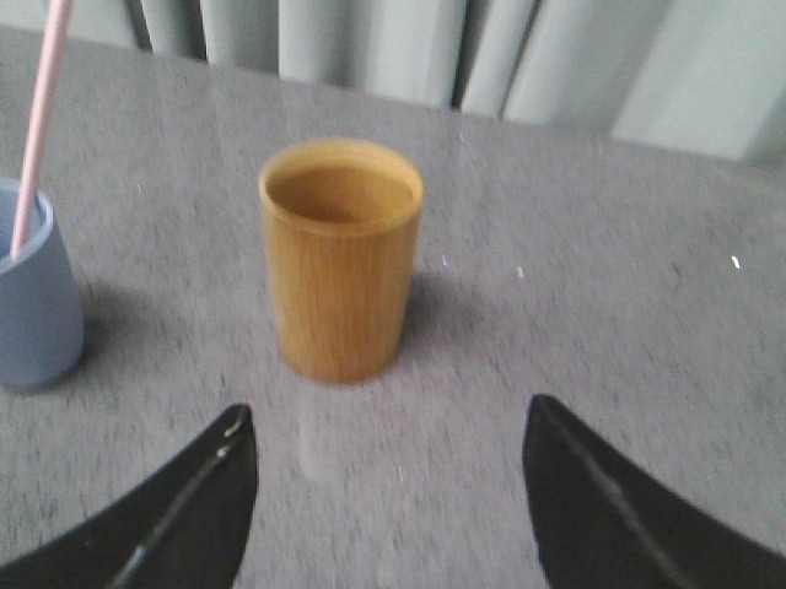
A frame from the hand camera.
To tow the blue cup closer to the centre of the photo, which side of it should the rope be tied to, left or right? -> right
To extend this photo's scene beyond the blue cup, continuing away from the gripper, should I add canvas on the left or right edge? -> left
